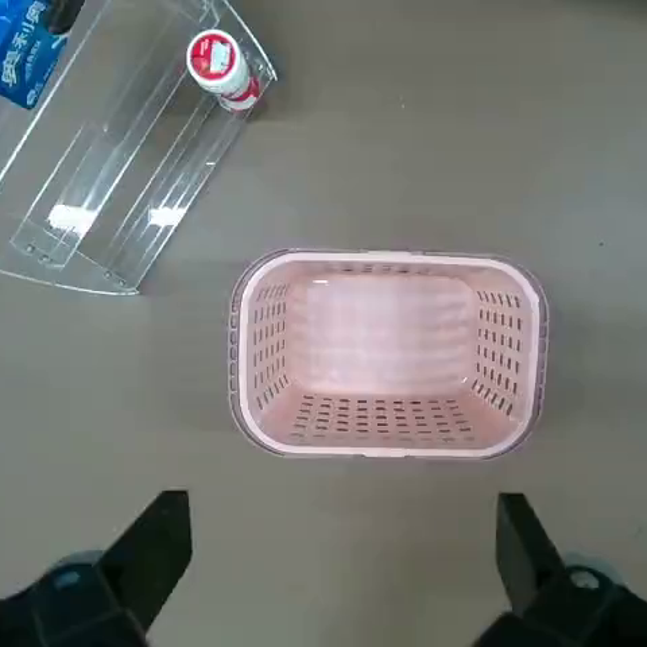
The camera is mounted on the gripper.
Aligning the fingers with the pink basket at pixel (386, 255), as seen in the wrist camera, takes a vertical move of 78 mm up.
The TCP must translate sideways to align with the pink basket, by 13 mm right.
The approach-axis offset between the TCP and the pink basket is 348 mm.
